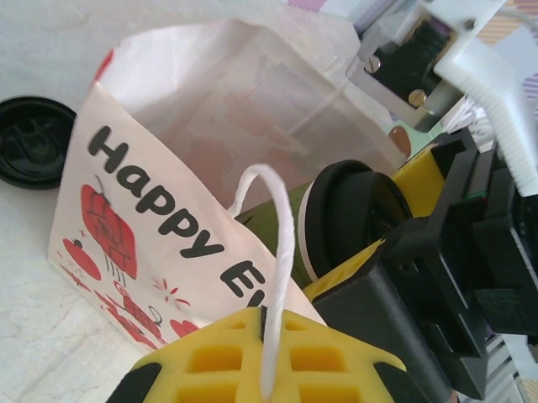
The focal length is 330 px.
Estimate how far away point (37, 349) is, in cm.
28.6
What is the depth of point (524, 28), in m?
0.575
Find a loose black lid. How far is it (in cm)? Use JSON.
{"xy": [32, 141], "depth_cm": 32.1}
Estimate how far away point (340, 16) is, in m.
0.739
